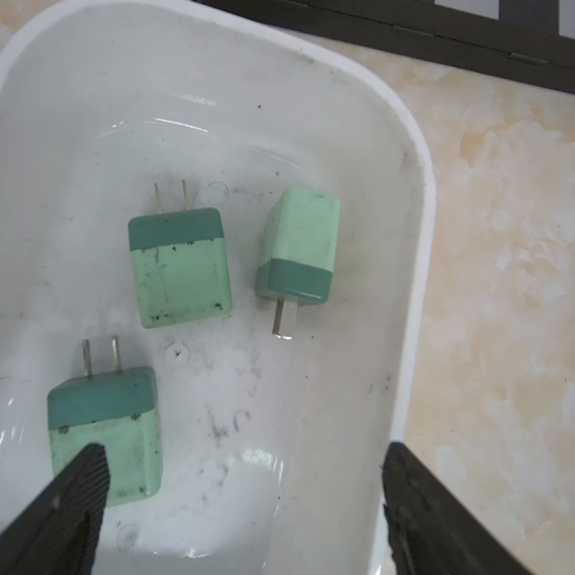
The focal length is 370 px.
Along the approach direction, how far is the mint green plug seen at (x=100, y=408) past the fingertips?
Answer:
4.3 cm
Is the target, the mint green plug seen at (x=100, y=408), left or right of where the fingers are?
Answer:
Left
How far does the white plastic tub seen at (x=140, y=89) sit to either side of the jaws?
Answer:
5.1 cm to the left
Quick check: fingertips to the white plastic tub, along the approach axis, how far?
Answer:
12.7 cm
Based on the wrist camera, what up or down move of the end effector aligns it with the white plastic tub?
Answer:
7.7 cm up
